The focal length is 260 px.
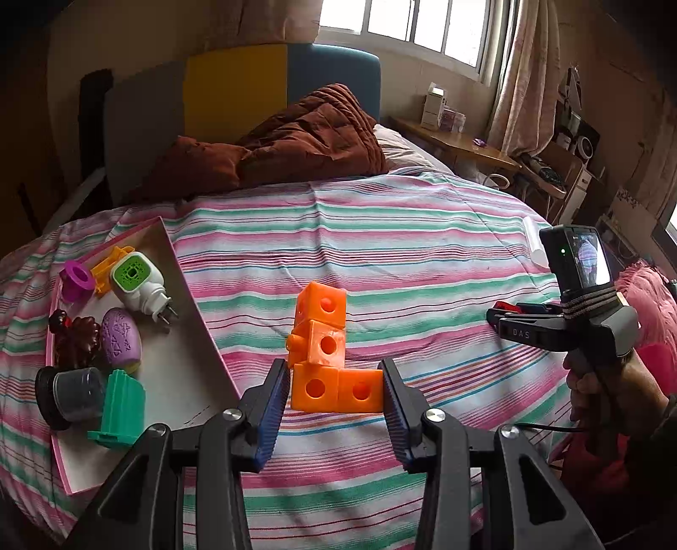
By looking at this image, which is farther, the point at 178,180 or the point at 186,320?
the point at 178,180

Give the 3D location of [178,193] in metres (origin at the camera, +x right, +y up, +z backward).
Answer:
(-0.266, 0.175, -0.368)

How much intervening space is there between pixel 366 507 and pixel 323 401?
10.9 cm

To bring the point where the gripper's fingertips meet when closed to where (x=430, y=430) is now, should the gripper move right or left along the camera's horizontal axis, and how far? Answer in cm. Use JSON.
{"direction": "right", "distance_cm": 3.1}

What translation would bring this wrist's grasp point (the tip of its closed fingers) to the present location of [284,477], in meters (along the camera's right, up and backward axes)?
(-0.033, -0.088, -0.012)

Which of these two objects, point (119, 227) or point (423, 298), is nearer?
point (423, 298)

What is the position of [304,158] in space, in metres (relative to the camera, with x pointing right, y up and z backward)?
(-0.051, 0.240, -0.412)

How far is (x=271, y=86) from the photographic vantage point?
0.679 metres

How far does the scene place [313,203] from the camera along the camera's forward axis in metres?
0.386

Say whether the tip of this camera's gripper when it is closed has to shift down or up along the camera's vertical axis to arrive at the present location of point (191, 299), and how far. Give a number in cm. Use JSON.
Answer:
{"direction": "up", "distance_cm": 3.1}

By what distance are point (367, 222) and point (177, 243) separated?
273 mm

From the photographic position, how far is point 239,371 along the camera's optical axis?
7.63 inches

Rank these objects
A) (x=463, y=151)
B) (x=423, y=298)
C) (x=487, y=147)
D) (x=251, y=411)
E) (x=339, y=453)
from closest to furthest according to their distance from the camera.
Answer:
1. (x=251, y=411)
2. (x=339, y=453)
3. (x=423, y=298)
4. (x=463, y=151)
5. (x=487, y=147)

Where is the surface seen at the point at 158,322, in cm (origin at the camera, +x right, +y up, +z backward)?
(-17.0, -2.6, -21.2)

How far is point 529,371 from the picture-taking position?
217mm

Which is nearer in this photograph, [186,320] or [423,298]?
[186,320]

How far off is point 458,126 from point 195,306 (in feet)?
5.151

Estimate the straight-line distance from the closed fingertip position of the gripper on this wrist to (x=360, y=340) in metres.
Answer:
0.106

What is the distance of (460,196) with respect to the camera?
49.2 cm

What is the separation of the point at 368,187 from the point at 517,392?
0.397m

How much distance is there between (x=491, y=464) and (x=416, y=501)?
126 mm

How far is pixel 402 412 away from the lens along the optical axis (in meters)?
0.078

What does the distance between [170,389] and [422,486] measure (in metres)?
0.211

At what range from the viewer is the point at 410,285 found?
29.4 cm

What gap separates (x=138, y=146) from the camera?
64.5 centimetres

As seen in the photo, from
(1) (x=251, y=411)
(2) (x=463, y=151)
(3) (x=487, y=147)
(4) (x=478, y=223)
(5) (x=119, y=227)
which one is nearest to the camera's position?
(1) (x=251, y=411)

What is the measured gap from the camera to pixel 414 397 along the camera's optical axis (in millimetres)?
86
